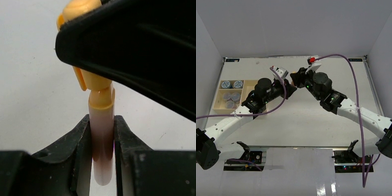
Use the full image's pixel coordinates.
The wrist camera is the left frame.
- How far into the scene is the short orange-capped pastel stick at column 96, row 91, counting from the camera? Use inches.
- 3.9 in
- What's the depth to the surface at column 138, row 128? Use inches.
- 16.8 in
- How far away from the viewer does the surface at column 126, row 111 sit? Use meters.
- 0.441 m
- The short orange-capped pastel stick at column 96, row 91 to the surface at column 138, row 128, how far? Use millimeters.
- 348 mm
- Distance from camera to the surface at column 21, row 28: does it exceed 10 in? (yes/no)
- Yes
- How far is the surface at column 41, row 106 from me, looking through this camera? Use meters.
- 0.406 m
